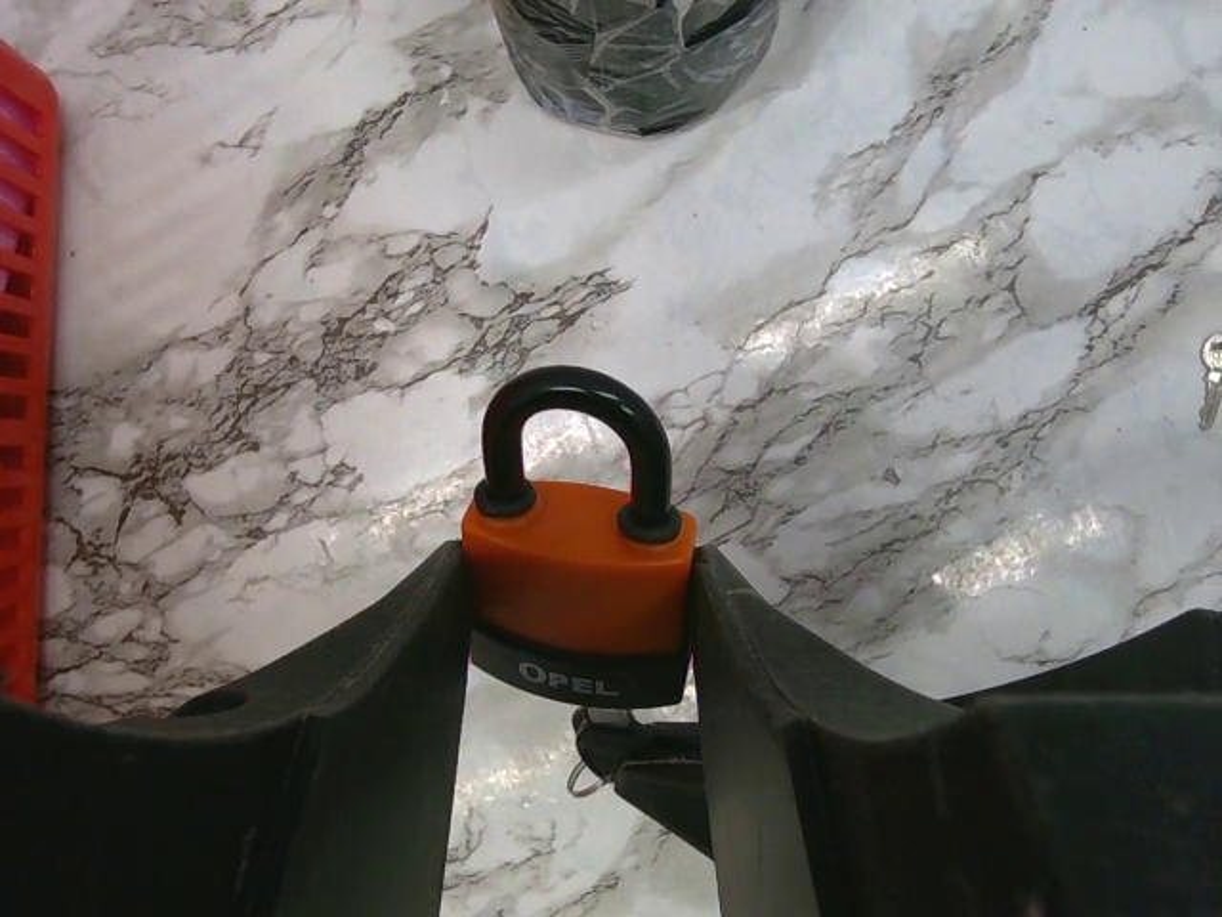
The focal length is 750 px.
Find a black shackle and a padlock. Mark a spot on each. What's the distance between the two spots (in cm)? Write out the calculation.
Black shackle: pixel (579, 390), depth ≈ 12.5 cm
Padlock: pixel (579, 564), depth ≈ 13.1 cm
Difference across the image ≈ 3.0 cm
Depth difference = 13.1 - 12.5 = 0.6 cm
Distance = sqrt(difference across the image^2 + depth difference^2) = sqrt(3.0^2 + 0.6^2) = 3.1 cm
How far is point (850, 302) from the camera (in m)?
0.268
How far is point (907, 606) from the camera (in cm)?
27.2
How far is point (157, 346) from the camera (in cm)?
28.4
